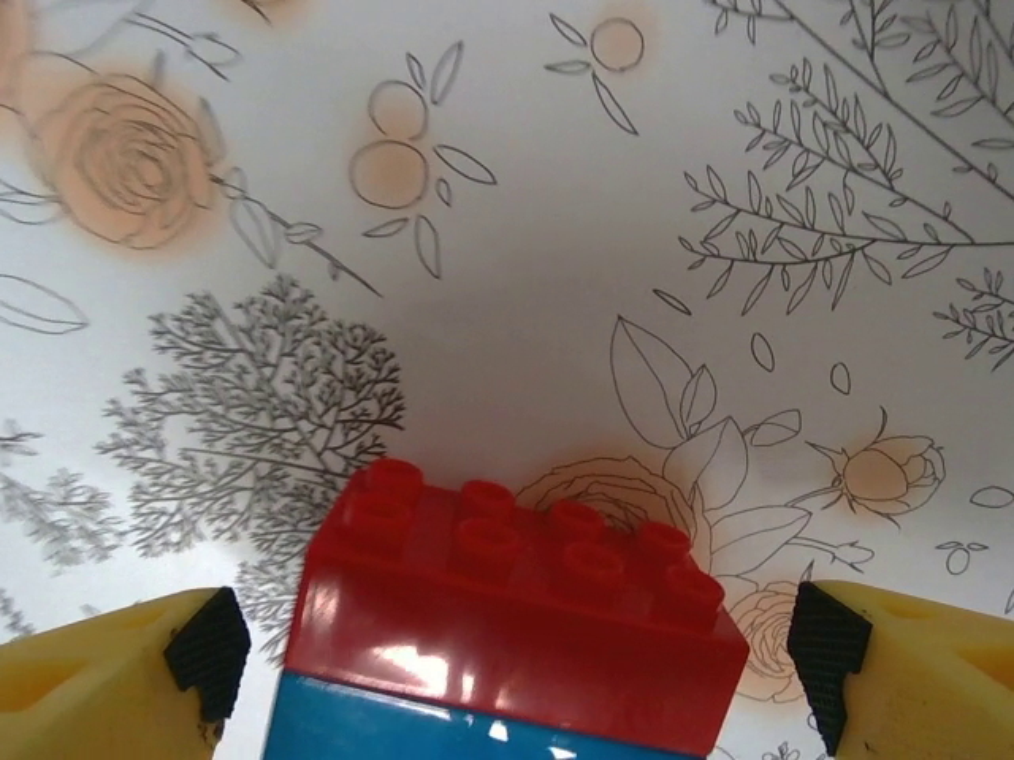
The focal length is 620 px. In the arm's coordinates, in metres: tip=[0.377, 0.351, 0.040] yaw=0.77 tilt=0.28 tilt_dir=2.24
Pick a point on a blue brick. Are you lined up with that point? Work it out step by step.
Blue brick: pixel (477, 721)
Where the gripper would land: (519, 615)
Gap right in the picture ≈ -0.006 m
Gap up in the picture ≈ -0.011 m
Picture right, in the arm's axes = (cos(yaw), sin(yaw)) = (cos(0.77), sin(0.77)) = (0.718, 0.696)
Picture up, in the arm's axes = (-sin(yaw), cos(yaw)) = (-0.696, 0.718)
Move = gap right * picture right + gap up * picture up = -0.006 * (0.718, 0.696) + (-0.011) * (-0.696, 0.718) = (0.003, -0.012) m
Goal = tip + move = (0.377, 0.351) + (0.003, -0.012) = (0.380, 0.339) m
Length of the move = sqrt(0.003^2 + (-0.012)^2) = 0.012 m
Lined up (within 0.02 m)? 0.012 < 0.02, so yes
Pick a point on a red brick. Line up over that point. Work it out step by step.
Red brick: pixel (523, 578)
Where the gripper would land: (519, 615)
Gap right in the picture ≈ 0.001 m
Gap up in the picture ≈ 0.007 m
Picture right, in the arm's axes = (cos(yaw), sin(yaw)) = (cos(0.77), sin(0.77)) = (0.718, 0.696)
Picture up, in the arm's axes = (-sin(yaw), cos(yaw)) = (-0.696, 0.718)
Move = gap right * picture right + gap up * picture up = 0.001 * (0.718, 0.696) + 0.007 * (-0.696, 0.718) = (-0.004, 0.006) m
Goal = tip + move = (0.377, 0.351) + (-0.004, 0.006) = (0.373, 0.357) m
Length of the move = sqrt((-0.004)^2 + 0.006^2) = 0.007 m
Already lined up (within 0.02 m)? 0.007 < 0.02, so yes
